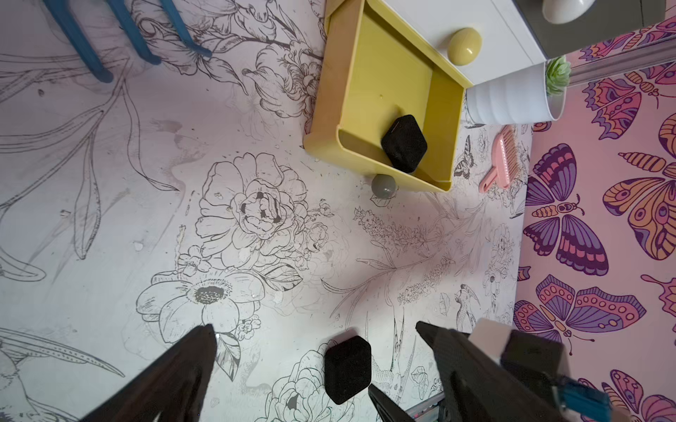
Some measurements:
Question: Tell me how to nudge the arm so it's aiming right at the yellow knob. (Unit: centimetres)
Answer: right: 12.7 and up: 11.8

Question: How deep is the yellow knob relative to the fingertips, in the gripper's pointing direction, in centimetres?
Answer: 19.5

